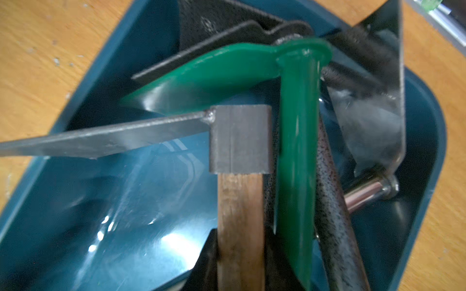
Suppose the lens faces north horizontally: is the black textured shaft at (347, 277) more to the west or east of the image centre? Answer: east
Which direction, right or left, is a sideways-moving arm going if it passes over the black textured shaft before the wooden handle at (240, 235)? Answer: left
